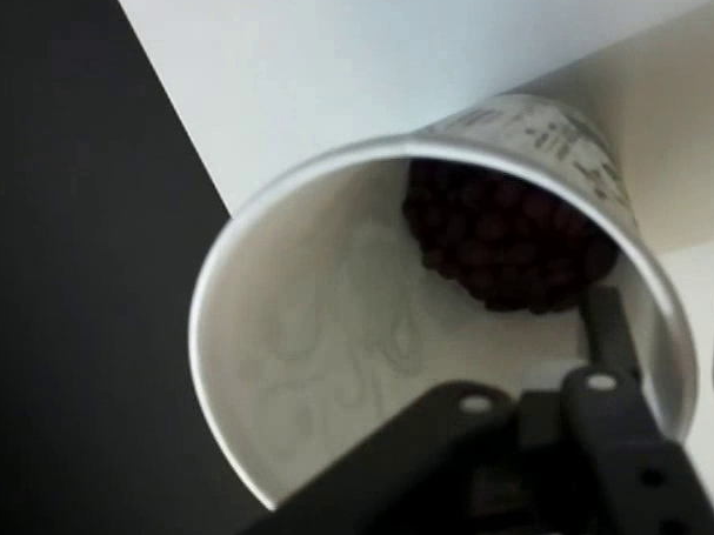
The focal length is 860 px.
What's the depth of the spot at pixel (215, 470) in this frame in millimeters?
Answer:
699 mm
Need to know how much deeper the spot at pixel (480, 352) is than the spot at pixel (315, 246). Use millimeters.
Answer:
43 mm
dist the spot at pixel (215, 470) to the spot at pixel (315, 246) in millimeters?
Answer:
538 mm
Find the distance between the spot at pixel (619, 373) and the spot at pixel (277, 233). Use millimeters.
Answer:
72 mm
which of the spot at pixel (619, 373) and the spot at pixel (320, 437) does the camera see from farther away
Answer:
The spot at pixel (320, 437)
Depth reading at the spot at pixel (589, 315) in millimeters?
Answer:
150 mm
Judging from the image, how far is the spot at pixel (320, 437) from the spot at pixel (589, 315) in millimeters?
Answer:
63 mm
